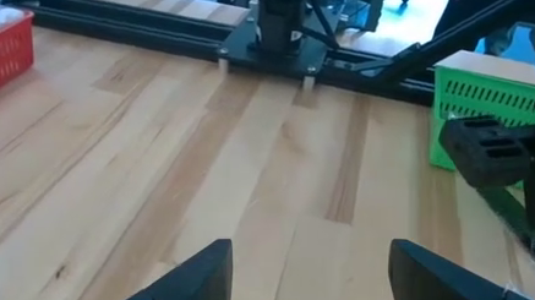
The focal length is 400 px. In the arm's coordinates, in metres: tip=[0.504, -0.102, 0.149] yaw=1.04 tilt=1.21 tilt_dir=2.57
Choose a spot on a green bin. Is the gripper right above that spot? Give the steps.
Green bin: pixel (484, 96)
Spot straight below the gripper: below the image
Gap right in the image ≈ 0.219 m
Gap up in the image ≈ 0.318 m
Image right, in the arm's axes = (cos(yaw), sin(yaw)) = (cos(1.04), sin(1.04)) = (0.506, 0.862)
Image up, in the arm's axes = (-sin(yaw), cos(yaw)) = (-0.862, 0.506)
Move = gap right × image right + gap up × image up = 0.219 × (0.506, 0.862) + 0.318 × (-0.862, 0.506) = (-0.163, 0.350) m
Goal = tip + move = (0.504, -0.102) + (-0.163, 0.350) = (0.341, 0.248) m
Distance to move = √((-0.163)² + 0.350²) = 0.386 m
Lined up (within 0.02 m)? 0.386 ≥ 0.02, so no
